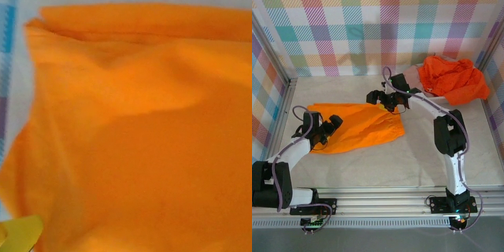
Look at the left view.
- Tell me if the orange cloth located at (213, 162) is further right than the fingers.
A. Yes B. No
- A
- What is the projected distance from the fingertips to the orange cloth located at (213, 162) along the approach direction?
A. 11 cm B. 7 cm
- A
